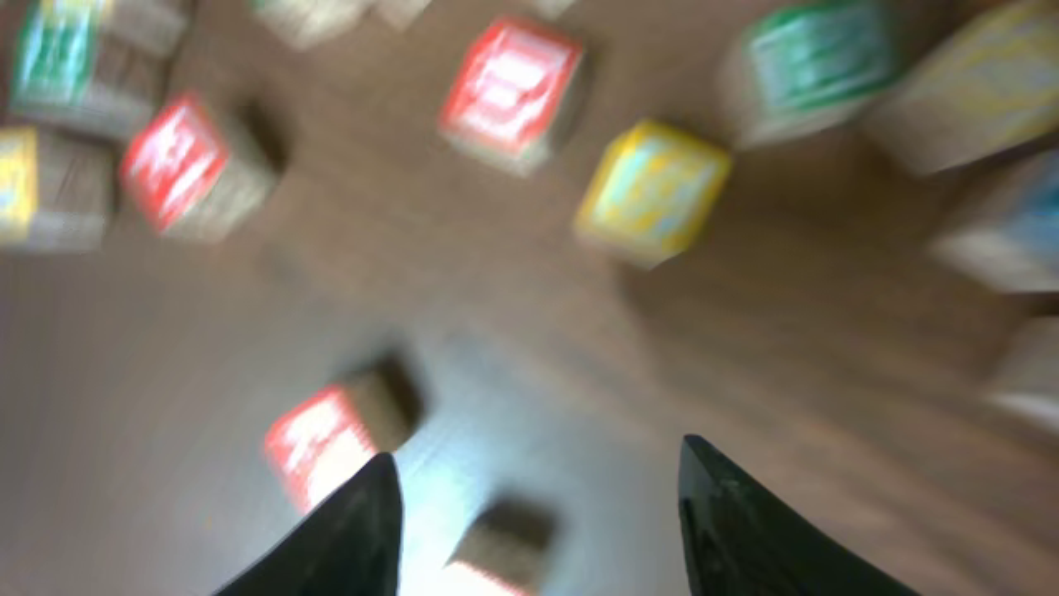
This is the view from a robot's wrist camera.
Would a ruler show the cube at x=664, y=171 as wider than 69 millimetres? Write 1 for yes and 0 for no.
0

